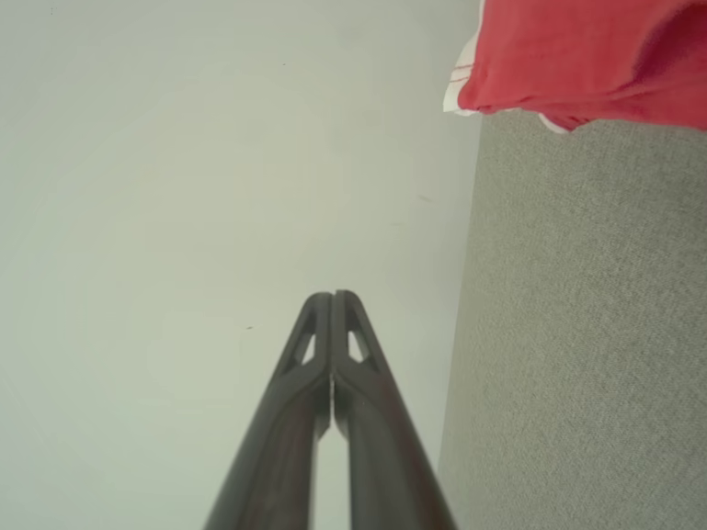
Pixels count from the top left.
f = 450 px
Estimate the distance from the camera to pixel column 314, row 46. (in cm)
Answer:
48.4
For the log: distance between pixel column 129, row 34 and pixel column 312, row 57? (in cm)
Answer:
19.0
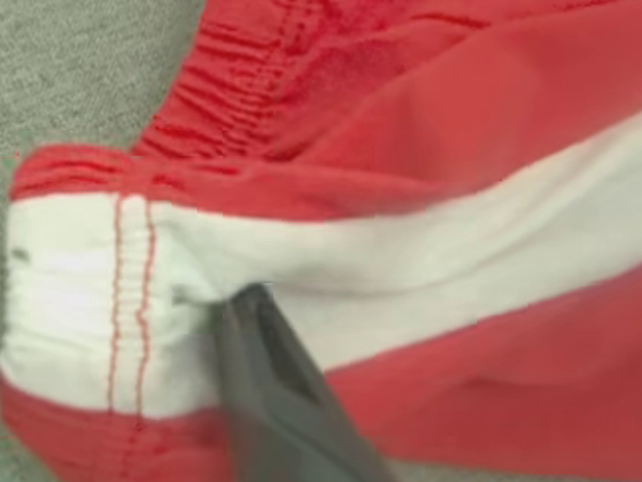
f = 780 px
Estimate the distance from the camera to pixel column 359, row 229. (in cm)
Answer:
11.9
For the log: distance between pixel column 428, row 306 and pixel column 255, row 290? (in cm)
Answer:
3.1
